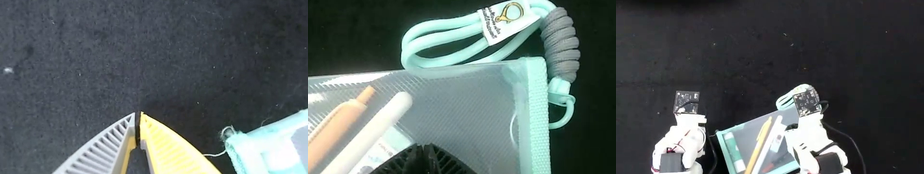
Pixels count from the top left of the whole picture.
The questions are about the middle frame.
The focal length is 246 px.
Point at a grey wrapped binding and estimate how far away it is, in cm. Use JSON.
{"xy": [561, 37], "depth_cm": 13.4}
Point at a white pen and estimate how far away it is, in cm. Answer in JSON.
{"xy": [361, 144], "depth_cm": 13.9}
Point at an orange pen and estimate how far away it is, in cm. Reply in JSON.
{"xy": [317, 149], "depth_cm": 13.8}
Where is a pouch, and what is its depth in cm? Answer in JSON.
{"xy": [538, 155], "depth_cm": 13.3}
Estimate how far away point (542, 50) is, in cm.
14.8
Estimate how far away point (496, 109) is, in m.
0.14
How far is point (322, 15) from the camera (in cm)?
15.3
